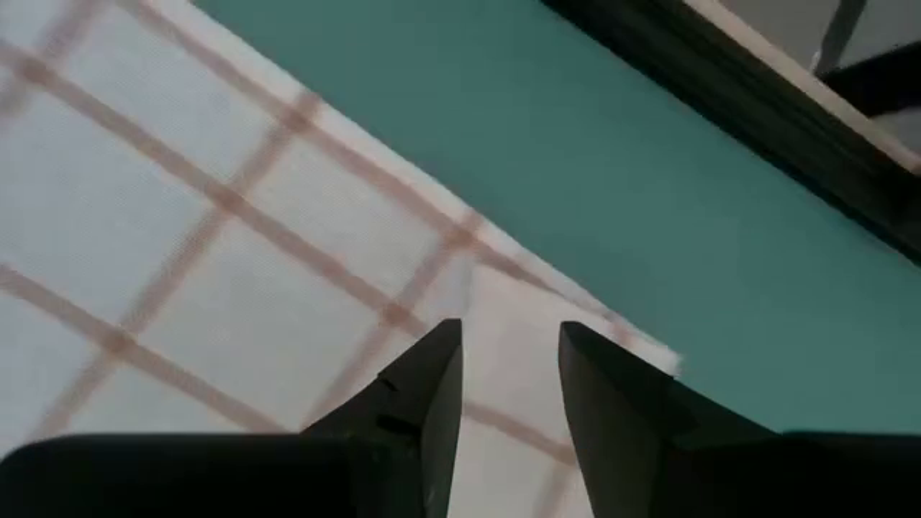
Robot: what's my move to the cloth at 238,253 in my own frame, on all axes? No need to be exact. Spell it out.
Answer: left by eighty-nine millimetres / up by two millimetres / forward by fifty-four millimetres
